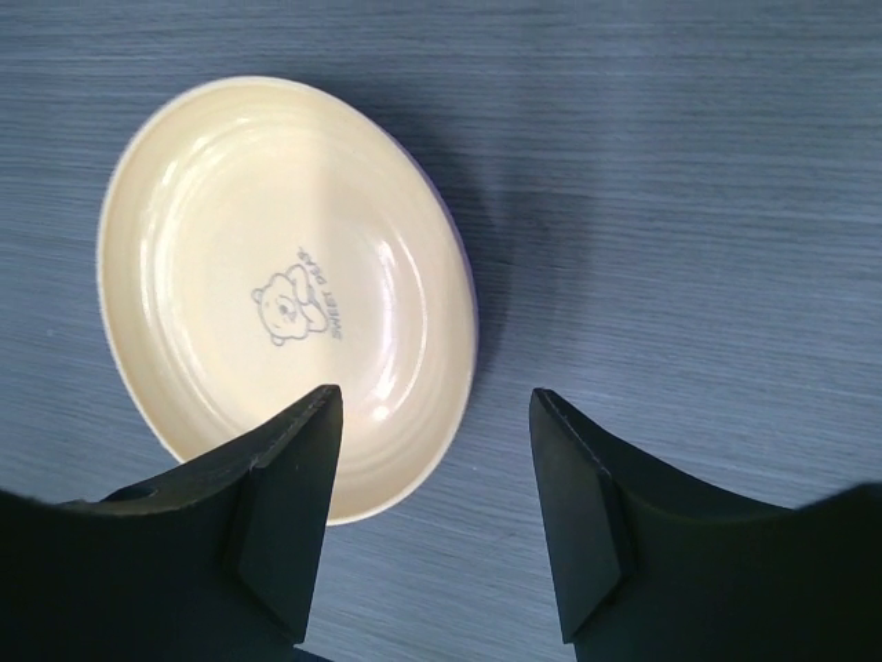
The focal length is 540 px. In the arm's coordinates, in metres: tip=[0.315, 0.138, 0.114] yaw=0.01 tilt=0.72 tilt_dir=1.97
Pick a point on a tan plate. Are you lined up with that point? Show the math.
Tan plate: at (283, 258)
Spot straight below the gripper: (506, 327)
Error right in the image ≈ -0.103 m
Error up in the image ≈ 0.028 m
Image right, in the arm's axes = (cos(yaw), sin(yaw)) = (cos(0.01), sin(0.01)) = (1.000, 0.010)
Image up, in the arm's axes = (-sin(yaw), cos(yaw)) = (-0.010, 1.000)
Move = error right × image right + error up × image up = -0.103 × (1.000, 0.010) + 0.028 × (-0.010, 1.000) = (-0.103, 0.027) m
Goal = tip + move = (0.315, 0.138) + (-0.103, 0.027) = (0.212, 0.165) m
Length of the move = √((-0.103)² + 0.027²) = 0.106 m
Lined up (within 0.02 m)? 0.106 ≥ 0.02, so no
